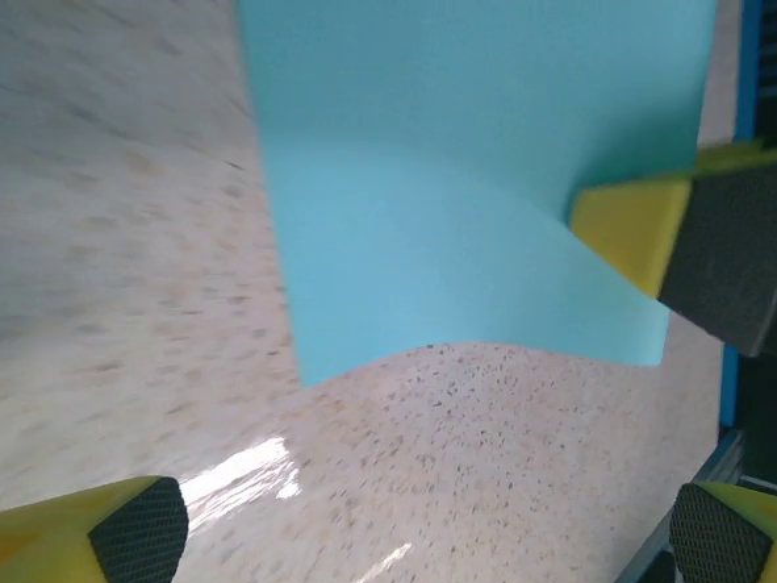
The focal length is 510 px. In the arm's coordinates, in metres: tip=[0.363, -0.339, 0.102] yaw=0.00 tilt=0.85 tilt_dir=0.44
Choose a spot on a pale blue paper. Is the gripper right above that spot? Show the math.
Pale blue paper: pixel (434, 130)
Spot straight below the gripper: (221, 399)
Offset right in the picture ≈ 0.071 m
Offset up in the picture ≈ 0.085 m
Picture right, in the arm's axes = (cos(yaw), sin(yaw)) = (cos(0.00), sin(0.00)) = (1.000, 0.000)
Picture up, in the arm's axes = (-sin(yaw), cos(yaw)) = (0.000, 1.000)
Move = offset right * picture right + offset up * picture up = 0.071 * (1.000, 0.000) + 0.085 * (0.000, 1.000) = (0.071, 0.085) m
New position = tip + move = (0.363, -0.339) + (0.071, 0.085) = (0.434, -0.254) m
Length of the move = sqrt(0.071^2 + 0.085^2) = 0.111 m
Lined up (within 0.02 m)? 0.111 >= 0.02, so no
